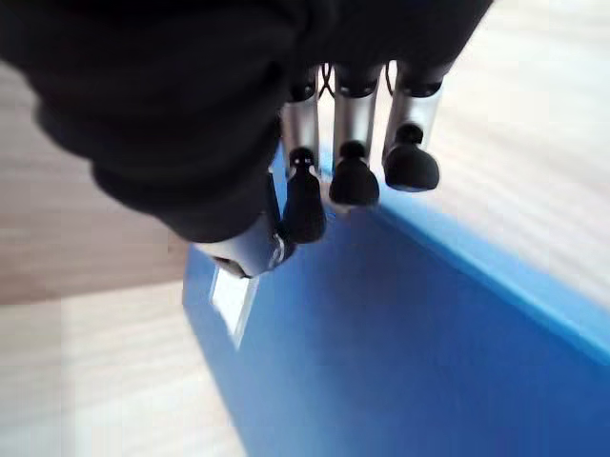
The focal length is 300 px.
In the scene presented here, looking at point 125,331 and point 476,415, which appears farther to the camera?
point 125,331

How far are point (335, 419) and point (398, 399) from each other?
45 mm

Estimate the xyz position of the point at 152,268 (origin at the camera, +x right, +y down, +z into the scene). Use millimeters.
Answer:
(-172, 31, 376)

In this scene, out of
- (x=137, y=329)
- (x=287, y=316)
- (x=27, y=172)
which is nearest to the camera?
(x=287, y=316)

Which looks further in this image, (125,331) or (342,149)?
(125,331)

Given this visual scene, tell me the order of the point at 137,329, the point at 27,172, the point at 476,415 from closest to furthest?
the point at 476,415
the point at 27,172
the point at 137,329

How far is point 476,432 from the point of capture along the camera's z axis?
0.359 ft

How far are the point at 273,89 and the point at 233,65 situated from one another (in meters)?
0.01

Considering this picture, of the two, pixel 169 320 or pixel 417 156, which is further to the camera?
pixel 169 320

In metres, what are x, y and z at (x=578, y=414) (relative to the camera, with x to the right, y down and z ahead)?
(0.084, 0.050, 0.086)

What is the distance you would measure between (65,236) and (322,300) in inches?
11.53

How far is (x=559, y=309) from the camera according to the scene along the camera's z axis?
9.3cm

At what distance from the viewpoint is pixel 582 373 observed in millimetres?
85

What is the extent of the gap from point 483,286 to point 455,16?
0.265 ft

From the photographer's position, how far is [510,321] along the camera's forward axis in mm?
99

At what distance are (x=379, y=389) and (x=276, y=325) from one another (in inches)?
3.12

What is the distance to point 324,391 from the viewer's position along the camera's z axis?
0.552 ft

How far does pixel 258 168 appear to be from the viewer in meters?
0.07

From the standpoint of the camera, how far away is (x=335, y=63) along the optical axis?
76mm

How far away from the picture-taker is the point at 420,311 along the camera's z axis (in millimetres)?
123

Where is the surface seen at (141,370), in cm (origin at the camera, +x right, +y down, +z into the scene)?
(-14.9, 12.8, 30.1)

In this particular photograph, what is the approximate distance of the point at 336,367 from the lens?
6.28 inches

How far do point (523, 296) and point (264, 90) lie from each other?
9.9 cm
